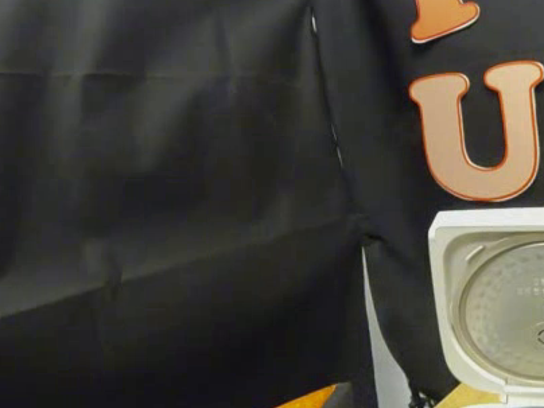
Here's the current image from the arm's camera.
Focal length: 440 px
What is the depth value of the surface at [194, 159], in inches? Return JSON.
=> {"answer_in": 32.7}
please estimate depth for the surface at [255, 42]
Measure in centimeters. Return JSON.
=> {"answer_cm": 98.1}
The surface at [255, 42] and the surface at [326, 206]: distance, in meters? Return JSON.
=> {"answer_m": 0.486}
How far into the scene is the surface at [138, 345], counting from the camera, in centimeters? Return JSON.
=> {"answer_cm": 68.4}
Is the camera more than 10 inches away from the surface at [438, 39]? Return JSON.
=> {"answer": true}
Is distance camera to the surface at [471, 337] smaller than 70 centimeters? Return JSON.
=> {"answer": true}
